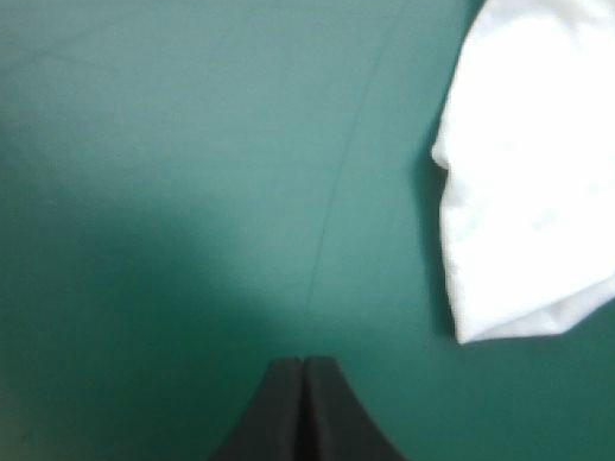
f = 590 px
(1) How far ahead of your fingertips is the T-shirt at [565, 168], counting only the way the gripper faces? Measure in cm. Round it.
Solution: 7 cm.
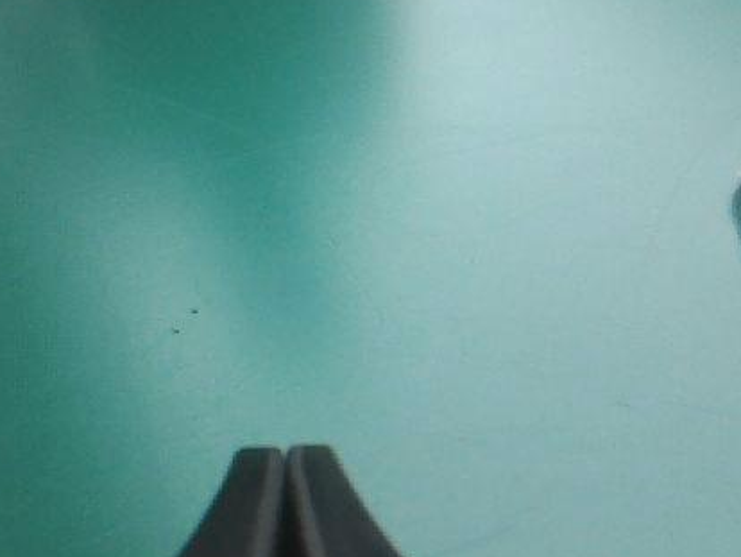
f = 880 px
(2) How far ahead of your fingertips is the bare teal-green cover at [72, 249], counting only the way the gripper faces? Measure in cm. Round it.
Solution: 30 cm.
